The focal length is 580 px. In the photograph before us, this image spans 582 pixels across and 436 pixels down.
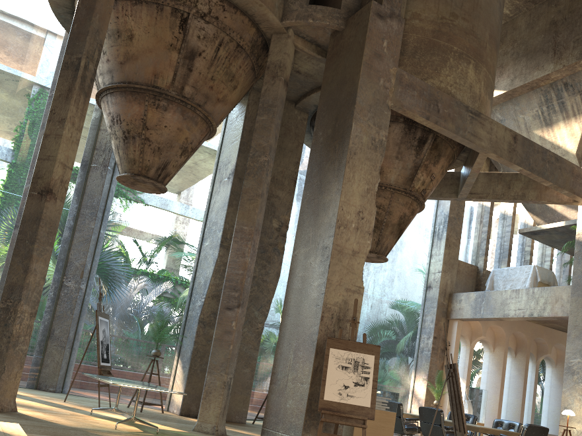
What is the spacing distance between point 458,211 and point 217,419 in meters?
10.6

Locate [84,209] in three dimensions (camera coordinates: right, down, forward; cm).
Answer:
(-410, -14, 1176)

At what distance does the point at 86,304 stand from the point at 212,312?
2929 cm

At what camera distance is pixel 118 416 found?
27.5 ft

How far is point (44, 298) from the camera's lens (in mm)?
39379

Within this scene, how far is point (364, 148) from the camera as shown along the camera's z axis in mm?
8295

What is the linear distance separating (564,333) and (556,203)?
22.1ft

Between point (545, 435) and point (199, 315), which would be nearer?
point (545, 435)

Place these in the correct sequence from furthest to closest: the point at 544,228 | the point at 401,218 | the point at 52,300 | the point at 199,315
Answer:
the point at 52,300 → the point at 544,228 → the point at 401,218 → the point at 199,315

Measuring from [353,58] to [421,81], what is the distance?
2.00m

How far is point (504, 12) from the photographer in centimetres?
1622

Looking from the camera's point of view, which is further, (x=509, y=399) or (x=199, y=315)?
(x=509, y=399)

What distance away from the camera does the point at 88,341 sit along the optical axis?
40111mm

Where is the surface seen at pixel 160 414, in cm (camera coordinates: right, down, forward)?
(-227, 340, 982)

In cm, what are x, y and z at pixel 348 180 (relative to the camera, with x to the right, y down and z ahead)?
(79, -51, 807)

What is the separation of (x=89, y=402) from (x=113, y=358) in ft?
109

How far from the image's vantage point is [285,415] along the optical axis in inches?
297

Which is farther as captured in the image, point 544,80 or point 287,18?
point 544,80

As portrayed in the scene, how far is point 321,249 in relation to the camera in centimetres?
799

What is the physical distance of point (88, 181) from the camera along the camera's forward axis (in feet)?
39.2

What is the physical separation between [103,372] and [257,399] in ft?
111

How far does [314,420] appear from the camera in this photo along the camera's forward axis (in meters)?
7.19

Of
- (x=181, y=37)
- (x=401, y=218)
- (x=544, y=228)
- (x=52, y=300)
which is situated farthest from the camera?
(x=52, y=300)
